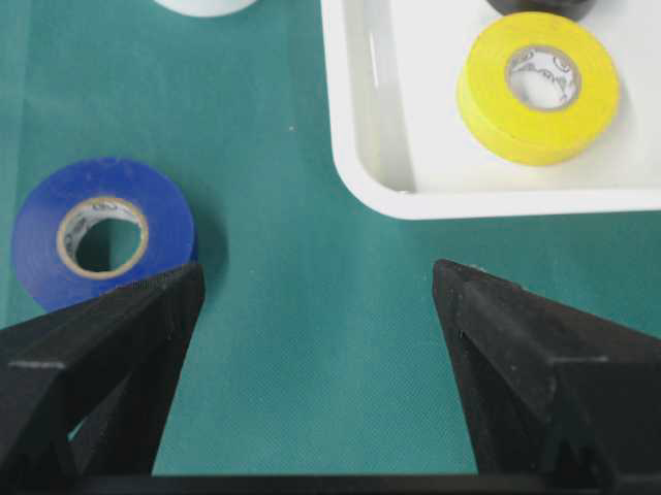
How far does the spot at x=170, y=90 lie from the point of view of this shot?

Approx. 32.6 centimeters.

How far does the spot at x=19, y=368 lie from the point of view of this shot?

Approx. 8.9 centimeters.

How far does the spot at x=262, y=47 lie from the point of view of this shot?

Approx. 33.7 centimeters.

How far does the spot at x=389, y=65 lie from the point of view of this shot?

Approx. 33.8 centimeters.

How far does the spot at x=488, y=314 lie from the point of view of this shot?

Approx. 11.4 centimeters.

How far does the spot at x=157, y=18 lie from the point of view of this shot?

Approx. 33.9 centimeters.

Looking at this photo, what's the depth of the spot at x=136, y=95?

Approx. 32.3 centimeters.

